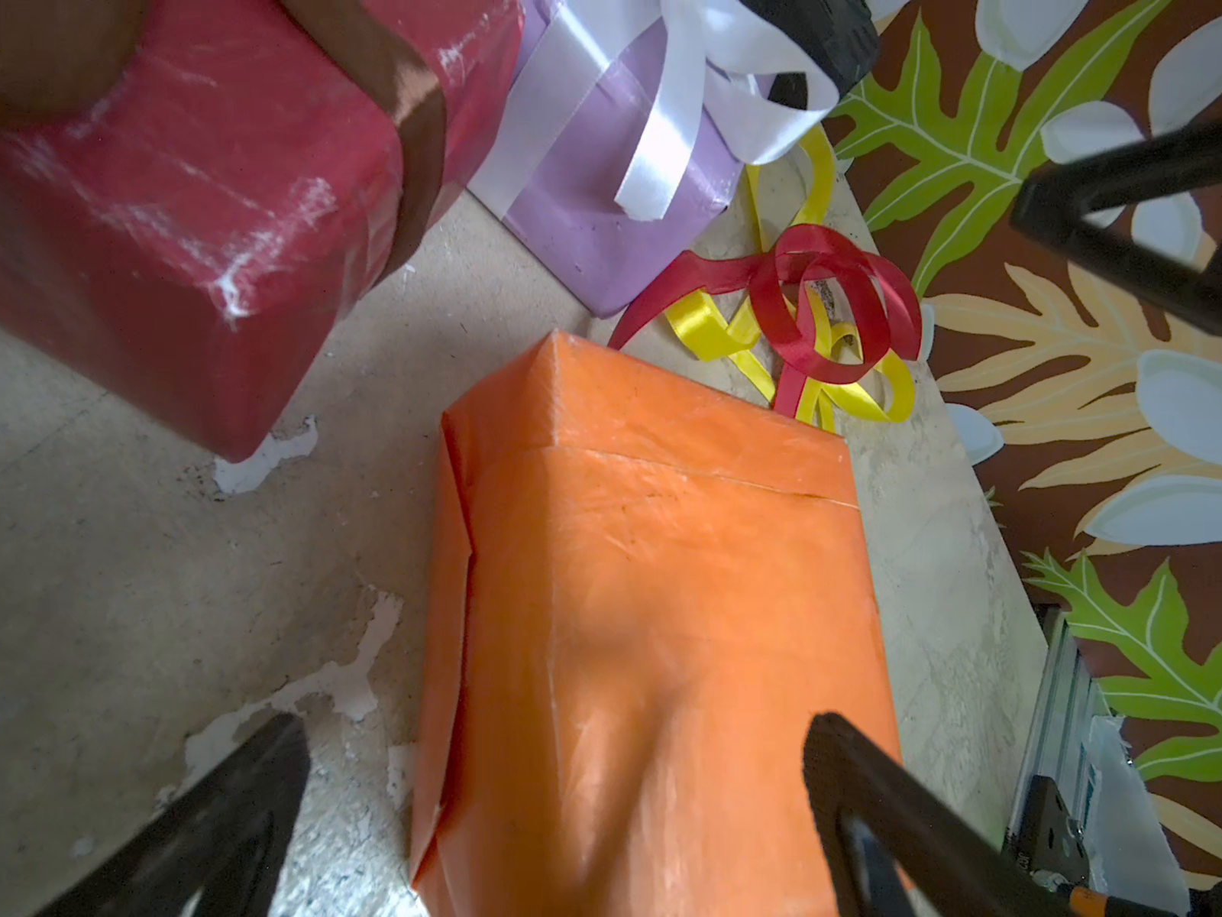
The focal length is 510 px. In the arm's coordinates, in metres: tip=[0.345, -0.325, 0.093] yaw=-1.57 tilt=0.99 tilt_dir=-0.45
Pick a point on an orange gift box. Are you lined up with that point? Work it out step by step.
Orange gift box: pixel (653, 636)
Spot straight below the gripper: (564, 744)
Gap right in the image ≈ 0.022 m
Gap up in the image ≈ 0.018 m
Image right, in the arm's axes = (cos(yaw), sin(yaw)) = (cos(-1.57), sin(-1.57)) = (0.001, -1.000)
Image up, in the arm's axes = (-sin(yaw), cos(yaw)) = (1.000, 0.001)
Move = gap right × image right + gap up × image up = 0.022 × (0.001, -1.000) + 0.018 × (1.000, 0.001) = (0.018, -0.022) m
Target = tip + move = (0.345, -0.325) + (0.018, -0.022) = (0.363, -0.347) m
Distance to move = √(0.018² + (-0.022)²) = 0.028 m
Lined up (within 0.02 m)? 0.028 ≥ 0.02, so no
